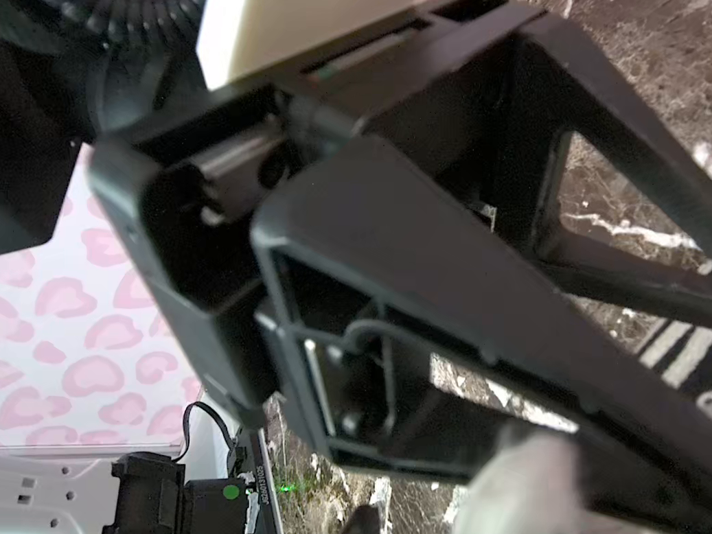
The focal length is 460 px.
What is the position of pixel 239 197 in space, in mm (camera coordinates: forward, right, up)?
(79, -17, 10)

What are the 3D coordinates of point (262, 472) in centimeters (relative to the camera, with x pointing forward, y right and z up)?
(52.2, -9.1, -20.3)

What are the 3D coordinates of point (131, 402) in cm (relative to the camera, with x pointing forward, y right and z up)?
(80.5, -32.9, -19.4)

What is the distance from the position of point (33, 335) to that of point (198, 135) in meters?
0.752

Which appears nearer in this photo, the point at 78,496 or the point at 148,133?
the point at 148,133

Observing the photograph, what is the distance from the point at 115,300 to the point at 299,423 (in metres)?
0.698

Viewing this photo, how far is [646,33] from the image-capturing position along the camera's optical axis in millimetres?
204

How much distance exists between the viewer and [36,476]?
39.2 cm

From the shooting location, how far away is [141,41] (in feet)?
0.346

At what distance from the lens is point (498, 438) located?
0.268 feet

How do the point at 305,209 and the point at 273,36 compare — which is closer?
the point at 305,209

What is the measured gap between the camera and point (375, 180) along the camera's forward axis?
0.065m

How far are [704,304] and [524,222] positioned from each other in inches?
1.77

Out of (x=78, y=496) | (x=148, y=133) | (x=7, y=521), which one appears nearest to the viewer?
(x=148, y=133)

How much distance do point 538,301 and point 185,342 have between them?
6.3cm

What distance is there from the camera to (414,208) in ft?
0.208

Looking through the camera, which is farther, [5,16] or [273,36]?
[5,16]

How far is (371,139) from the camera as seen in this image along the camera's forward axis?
69mm

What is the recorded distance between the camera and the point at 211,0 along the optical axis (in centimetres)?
7.7

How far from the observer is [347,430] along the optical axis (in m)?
0.090

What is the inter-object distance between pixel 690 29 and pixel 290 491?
45.7cm

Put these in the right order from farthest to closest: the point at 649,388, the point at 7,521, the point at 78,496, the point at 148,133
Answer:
the point at 78,496 → the point at 7,521 → the point at 148,133 → the point at 649,388

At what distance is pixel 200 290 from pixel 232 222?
1.1 centimetres
